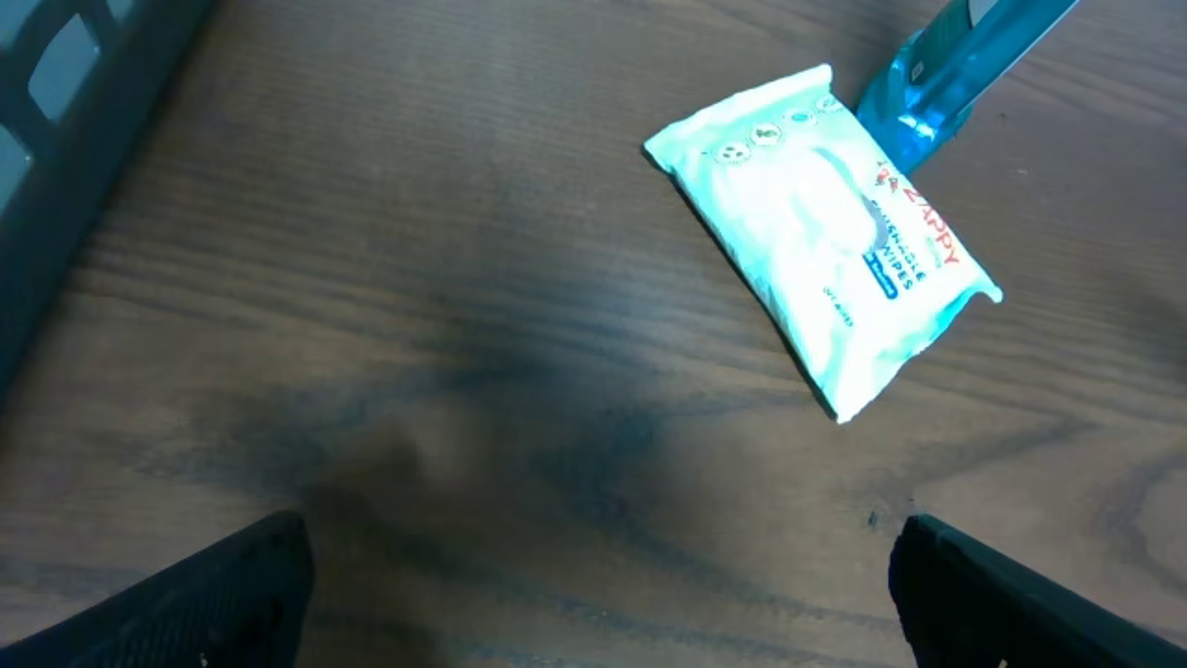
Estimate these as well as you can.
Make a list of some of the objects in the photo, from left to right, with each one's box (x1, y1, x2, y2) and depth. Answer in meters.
dark plastic basket: [0, 0, 213, 393], 0.164 m
white wet wipes packet: [645, 65, 1002, 423], 0.203 m
shiny blue metallic object: [857, 0, 1078, 173], 0.239 m

